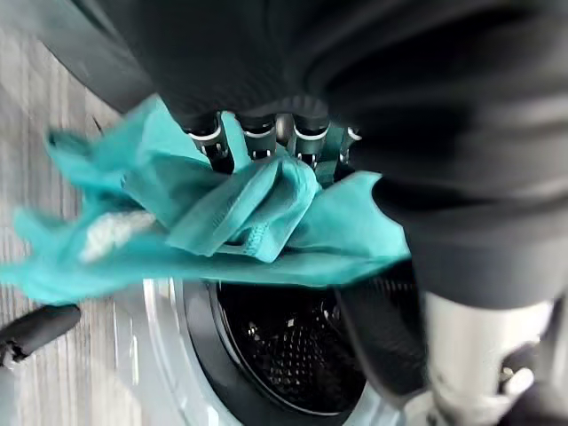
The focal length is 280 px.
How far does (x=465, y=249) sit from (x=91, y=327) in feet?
2.146

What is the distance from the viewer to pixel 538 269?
0.061m

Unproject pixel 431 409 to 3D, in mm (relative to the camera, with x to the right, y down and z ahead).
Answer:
(72, 92, 140)

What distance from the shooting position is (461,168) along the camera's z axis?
0.173 ft

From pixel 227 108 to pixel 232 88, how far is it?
0.036 feet

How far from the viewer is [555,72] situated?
0.136ft

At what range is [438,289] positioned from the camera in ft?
0.245

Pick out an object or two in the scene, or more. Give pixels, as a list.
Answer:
- dark drum (293,346)

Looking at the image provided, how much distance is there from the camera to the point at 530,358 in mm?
67

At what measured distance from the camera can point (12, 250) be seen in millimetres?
444

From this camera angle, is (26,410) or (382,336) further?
(26,410)

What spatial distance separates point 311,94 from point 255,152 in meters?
0.073

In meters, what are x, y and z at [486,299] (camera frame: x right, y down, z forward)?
(0.051, 0.018, 0.071)

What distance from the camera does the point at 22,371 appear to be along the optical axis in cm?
46.6

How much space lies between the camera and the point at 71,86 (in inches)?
18.35

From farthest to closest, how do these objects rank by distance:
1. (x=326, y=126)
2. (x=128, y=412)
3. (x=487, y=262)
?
1. (x=128, y=412)
2. (x=326, y=126)
3. (x=487, y=262)

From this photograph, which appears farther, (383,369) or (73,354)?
(73,354)

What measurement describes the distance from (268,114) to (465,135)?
6.9 cm
